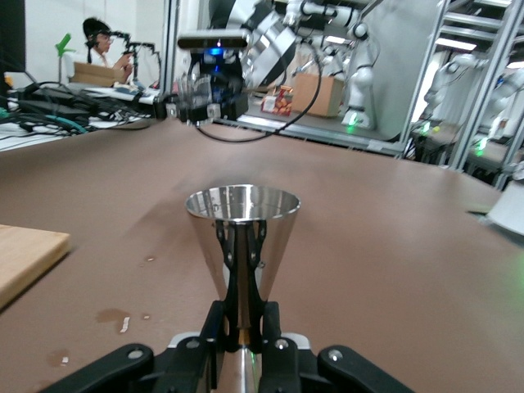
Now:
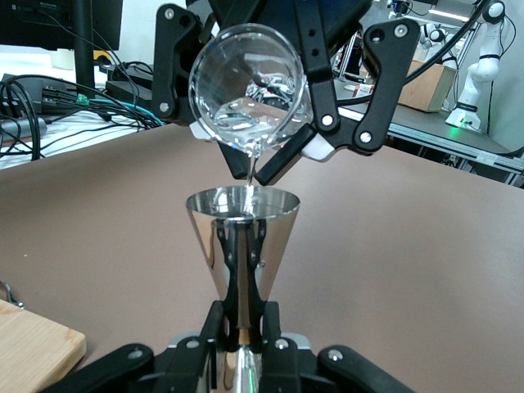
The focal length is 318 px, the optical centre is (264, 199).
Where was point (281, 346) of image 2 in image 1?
on the gripper
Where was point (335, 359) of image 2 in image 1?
on the gripper
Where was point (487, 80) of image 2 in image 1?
[367, 85]
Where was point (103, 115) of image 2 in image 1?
[25, 125]
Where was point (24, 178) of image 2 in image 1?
out of view
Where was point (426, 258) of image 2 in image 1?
[322, 195]
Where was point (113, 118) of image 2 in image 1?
[35, 128]
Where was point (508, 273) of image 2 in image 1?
[380, 199]
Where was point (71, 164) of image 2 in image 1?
[8, 159]
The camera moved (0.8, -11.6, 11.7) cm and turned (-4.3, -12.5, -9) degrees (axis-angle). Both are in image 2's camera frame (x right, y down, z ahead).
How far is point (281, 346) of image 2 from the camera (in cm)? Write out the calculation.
Same point in image 1: it moves with the camera, so can't triangulate
Estimated depth ≈ 11.6 cm
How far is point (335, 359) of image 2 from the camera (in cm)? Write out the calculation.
Same point in image 1: it moves with the camera, so can't triangulate
Estimated depth ≈ 10.7 cm
